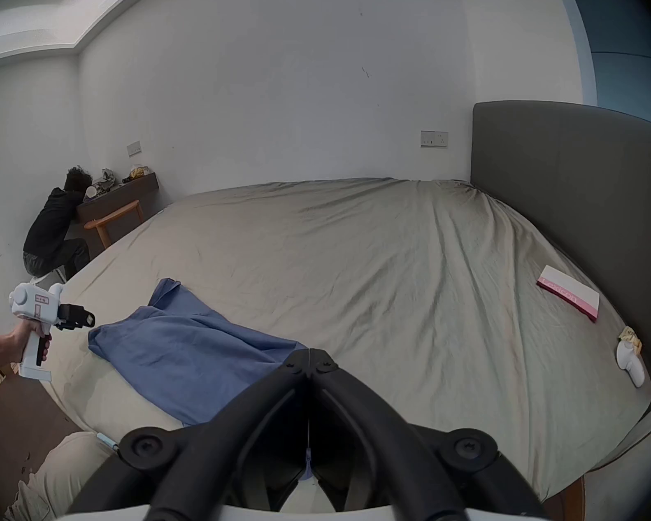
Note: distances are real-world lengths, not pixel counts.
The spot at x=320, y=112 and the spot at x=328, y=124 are 8.1 cm apart.
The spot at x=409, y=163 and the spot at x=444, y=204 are 48.7 cm apart.
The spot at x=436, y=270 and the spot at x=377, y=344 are 27.1 cm apart.
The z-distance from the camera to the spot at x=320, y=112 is 117.0 cm.
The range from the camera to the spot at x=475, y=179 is 115.5 cm.
